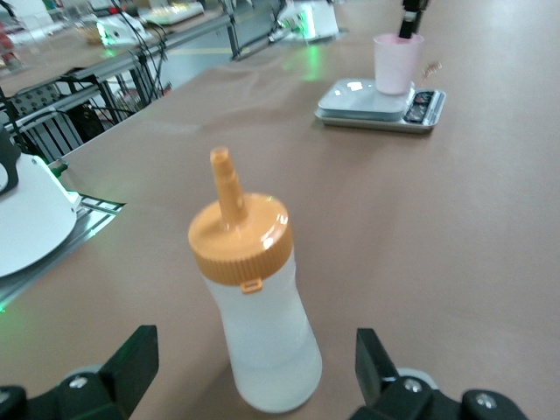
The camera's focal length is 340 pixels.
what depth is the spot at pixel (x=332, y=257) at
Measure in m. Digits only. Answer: 0.360
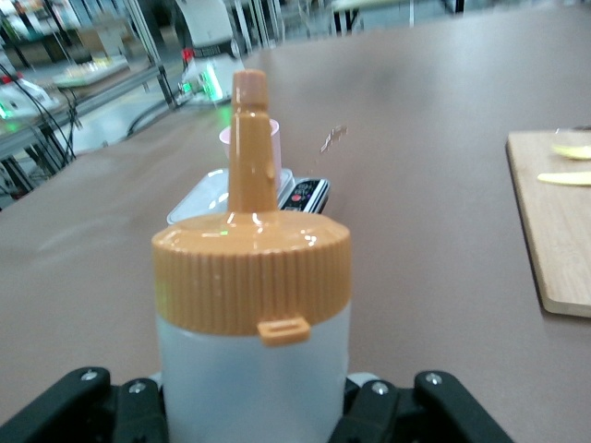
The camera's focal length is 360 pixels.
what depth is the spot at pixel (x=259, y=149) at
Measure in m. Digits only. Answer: 0.094
